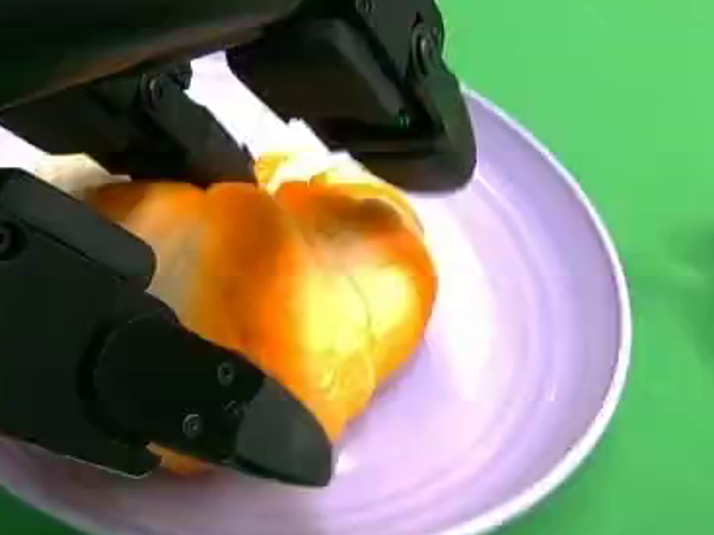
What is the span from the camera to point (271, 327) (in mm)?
142

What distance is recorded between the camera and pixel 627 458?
0.21 m

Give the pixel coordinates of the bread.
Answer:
[308,290]

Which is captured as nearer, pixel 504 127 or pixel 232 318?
pixel 232 318

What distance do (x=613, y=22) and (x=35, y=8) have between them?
1.356 ft

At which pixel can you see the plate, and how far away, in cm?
(539,399), 20.4 cm

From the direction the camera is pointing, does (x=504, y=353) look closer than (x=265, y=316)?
No

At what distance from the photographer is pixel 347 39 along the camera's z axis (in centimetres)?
12.0

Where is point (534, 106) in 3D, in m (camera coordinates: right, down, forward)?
(0.076, -0.070, 0.330)

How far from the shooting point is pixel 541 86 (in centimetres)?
34.5

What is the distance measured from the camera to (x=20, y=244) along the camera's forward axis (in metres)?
0.09

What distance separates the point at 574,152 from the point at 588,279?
0.338 ft

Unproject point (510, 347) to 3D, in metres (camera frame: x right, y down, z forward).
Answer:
(0.043, 0.022, 0.219)

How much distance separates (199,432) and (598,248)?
0.503 ft

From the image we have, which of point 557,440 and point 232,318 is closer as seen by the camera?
point 232,318

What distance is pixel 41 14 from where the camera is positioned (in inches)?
2.45

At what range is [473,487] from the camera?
179mm

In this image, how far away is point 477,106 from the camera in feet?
0.86

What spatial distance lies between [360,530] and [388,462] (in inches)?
0.96
